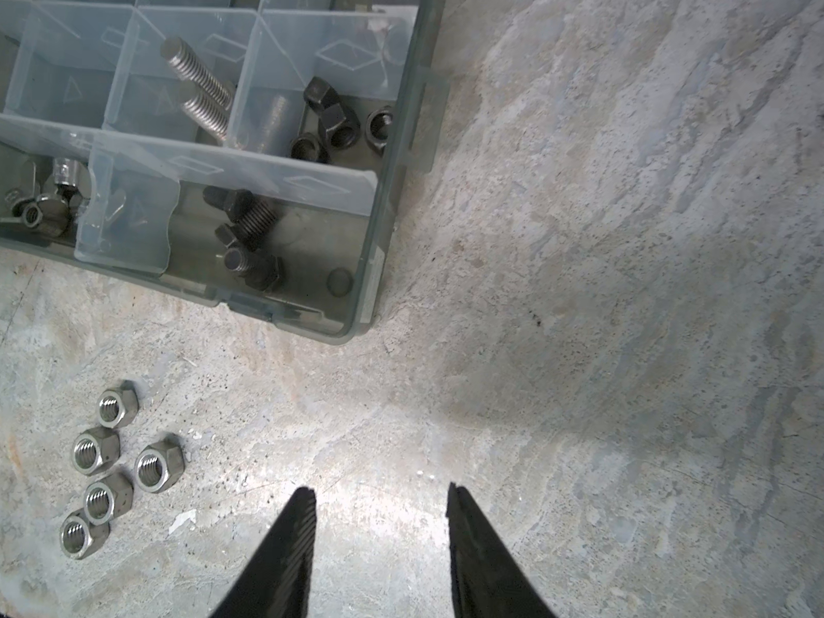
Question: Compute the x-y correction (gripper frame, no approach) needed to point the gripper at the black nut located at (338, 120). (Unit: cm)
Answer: 1.7 centimetres left, 8.6 centimetres up

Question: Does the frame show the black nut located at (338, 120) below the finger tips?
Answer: no

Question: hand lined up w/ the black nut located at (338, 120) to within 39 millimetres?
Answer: no

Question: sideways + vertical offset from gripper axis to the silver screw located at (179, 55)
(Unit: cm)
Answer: 9.8 centimetres left, 11.4 centimetres up

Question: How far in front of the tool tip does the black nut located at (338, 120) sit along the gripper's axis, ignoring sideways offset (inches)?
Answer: 5.7 inches

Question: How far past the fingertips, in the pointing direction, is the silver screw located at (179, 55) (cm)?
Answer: 15.3 centimetres

